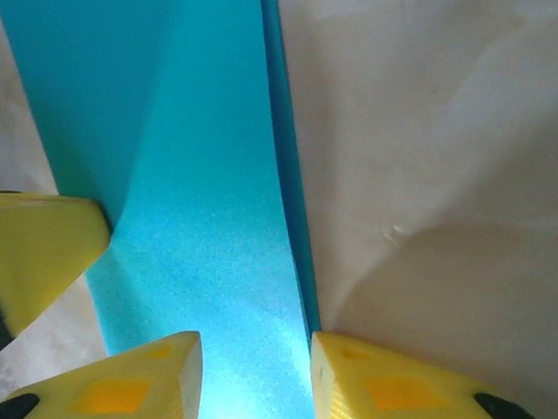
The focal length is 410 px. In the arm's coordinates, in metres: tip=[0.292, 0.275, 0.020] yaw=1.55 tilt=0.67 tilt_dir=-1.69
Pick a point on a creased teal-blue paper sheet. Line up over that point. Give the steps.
Creased teal-blue paper sheet: pixel (137, 40)
Spot straight below the gripper: (279, 331)
Error right in the picture ~ -0.041 m
Error up in the picture ~ 0.066 m
Picture right, in the arm's axes = (cos(yaw), sin(yaw)) = (cos(1.55), sin(1.55)) = (0.021, 1.000)
Picture up, in the arm's axes = (-sin(yaw), cos(yaw)) = (-1.000, 0.021)
Move = error right * picture right + error up * picture up = -0.041 * (0.021, 1.000) + 0.066 * (-1.000, 0.021) = (-0.067, -0.040) m
New position = tip + move = (0.292, 0.275) + (-0.067, -0.040) = (0.225, 0.235) m
Length of the move = sqrt((-0.067)**2 + (-0.040)**2) = 0.078 m
Lined up already (within 0.02 m)? 0.078 >= 0.02, so no
